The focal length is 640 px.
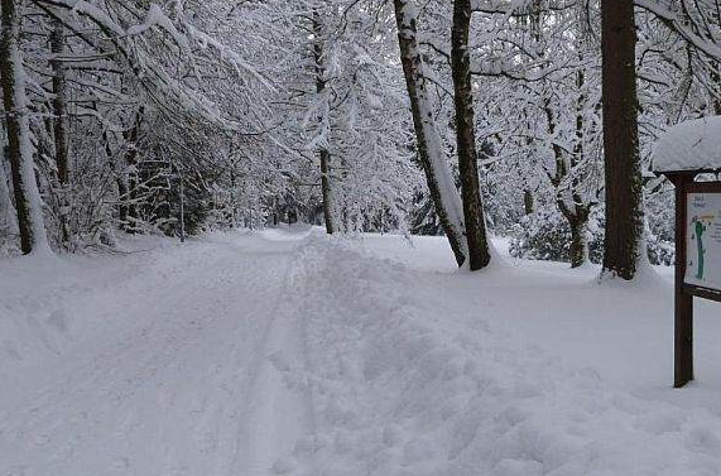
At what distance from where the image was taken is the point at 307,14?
20906 millimetres

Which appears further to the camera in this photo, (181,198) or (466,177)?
(181,198)

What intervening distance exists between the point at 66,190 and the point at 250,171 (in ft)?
14.2

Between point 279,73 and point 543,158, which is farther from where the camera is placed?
point 279,73

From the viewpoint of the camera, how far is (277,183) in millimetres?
17459

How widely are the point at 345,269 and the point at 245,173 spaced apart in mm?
3472

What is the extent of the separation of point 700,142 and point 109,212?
601 inches

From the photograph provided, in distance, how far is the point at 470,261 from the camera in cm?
1168

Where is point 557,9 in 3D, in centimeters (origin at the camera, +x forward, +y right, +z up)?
(1057, 317, 368)

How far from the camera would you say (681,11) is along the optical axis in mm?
10324

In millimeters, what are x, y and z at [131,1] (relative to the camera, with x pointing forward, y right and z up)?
(12504, -4413, 4552)

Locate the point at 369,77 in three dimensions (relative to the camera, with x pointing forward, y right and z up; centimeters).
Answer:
(2420, 32, 597)

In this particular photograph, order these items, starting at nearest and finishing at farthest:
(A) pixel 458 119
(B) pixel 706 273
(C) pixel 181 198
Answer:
(B) pixel 706 273 < (A) pixel 458 119 < (C) pixel 181 198

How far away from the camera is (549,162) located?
1879 cm

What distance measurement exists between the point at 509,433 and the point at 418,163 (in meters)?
26.0

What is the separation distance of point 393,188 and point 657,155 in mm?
22741

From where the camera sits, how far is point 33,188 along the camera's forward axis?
12.2 meters

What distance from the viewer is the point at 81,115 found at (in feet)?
51.9

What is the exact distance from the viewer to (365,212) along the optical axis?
97.7 feet

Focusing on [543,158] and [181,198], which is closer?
[543,158]

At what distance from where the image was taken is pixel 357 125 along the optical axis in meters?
25.0

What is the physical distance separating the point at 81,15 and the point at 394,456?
13423 millimetres

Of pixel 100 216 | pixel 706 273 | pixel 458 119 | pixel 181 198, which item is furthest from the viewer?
pixel 181 198
